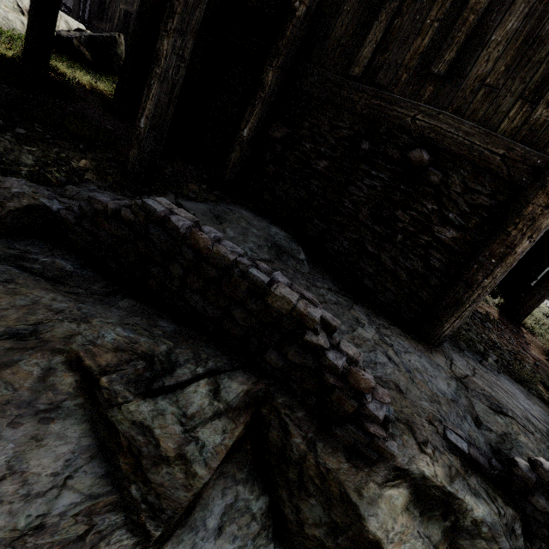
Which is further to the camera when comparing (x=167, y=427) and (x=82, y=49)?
(x=82, y=49)

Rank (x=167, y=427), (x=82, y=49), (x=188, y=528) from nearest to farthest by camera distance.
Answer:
(x=167, y=427), (x=188, y=528), (x=82, y=49)

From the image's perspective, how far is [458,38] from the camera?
3.78 metres

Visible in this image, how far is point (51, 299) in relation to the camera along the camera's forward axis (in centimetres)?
211

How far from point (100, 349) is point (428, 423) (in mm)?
3123

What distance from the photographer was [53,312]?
201 cm

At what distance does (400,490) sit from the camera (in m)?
2.26

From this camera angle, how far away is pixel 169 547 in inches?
70.2

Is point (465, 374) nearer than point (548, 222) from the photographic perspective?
No

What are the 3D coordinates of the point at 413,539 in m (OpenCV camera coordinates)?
(1.08, 2.05, 2.12)

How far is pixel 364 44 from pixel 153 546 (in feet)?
21.2

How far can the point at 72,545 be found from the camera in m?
1.53

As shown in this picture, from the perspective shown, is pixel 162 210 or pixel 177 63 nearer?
pixel 162 210

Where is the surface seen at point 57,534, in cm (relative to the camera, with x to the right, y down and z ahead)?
(-119, 142, 150)

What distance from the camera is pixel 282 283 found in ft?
7.26

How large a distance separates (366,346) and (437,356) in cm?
142

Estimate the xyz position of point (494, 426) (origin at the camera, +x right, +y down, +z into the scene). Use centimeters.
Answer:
(273, 189, 341)

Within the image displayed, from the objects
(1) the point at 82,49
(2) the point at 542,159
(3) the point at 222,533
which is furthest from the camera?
(1) the point at 82,49

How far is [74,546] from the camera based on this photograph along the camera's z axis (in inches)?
60.3

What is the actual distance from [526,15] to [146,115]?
5.22 metres

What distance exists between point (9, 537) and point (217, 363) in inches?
54.0

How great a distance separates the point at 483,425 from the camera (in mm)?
3396

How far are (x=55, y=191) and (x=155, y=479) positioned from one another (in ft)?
10.9
